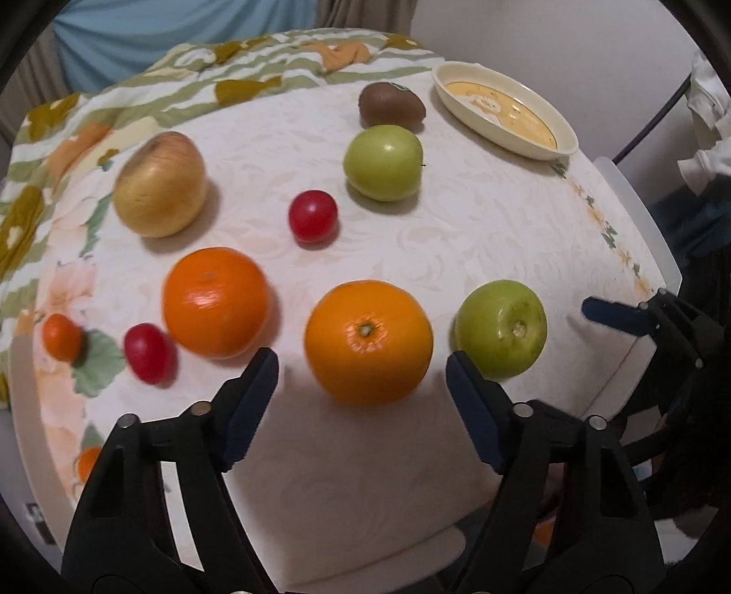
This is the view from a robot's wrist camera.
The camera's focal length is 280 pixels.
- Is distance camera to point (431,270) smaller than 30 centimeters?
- yes
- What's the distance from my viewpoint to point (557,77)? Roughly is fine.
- 54 centimeters
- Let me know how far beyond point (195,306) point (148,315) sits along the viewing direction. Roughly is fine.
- 3 centimeters
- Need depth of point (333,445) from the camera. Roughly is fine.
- 13 centimeters
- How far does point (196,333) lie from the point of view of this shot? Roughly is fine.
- 11 centimeters
